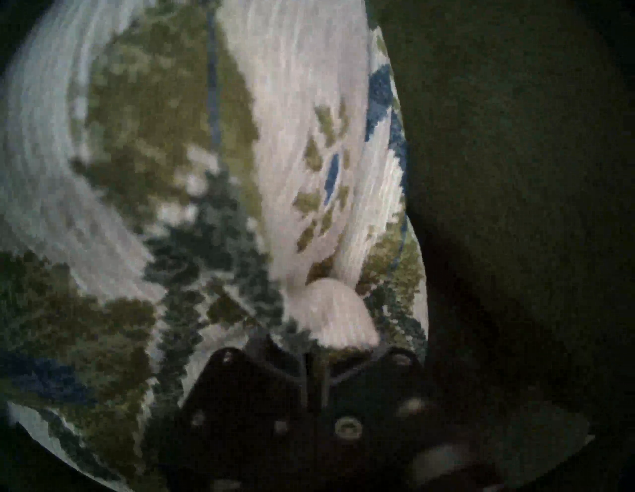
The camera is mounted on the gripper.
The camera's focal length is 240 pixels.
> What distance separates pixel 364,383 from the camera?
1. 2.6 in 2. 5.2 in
1
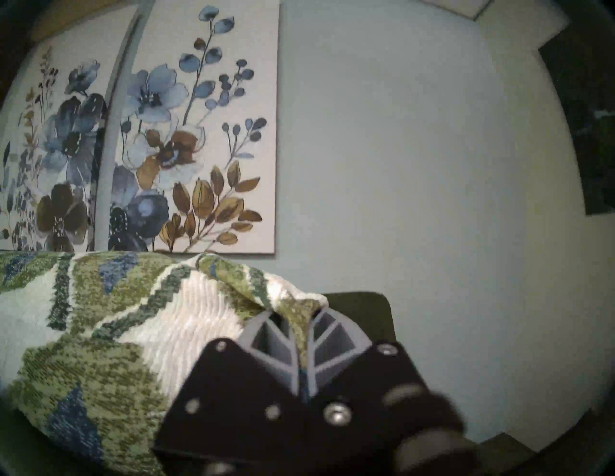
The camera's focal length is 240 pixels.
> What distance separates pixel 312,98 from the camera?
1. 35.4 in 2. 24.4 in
1
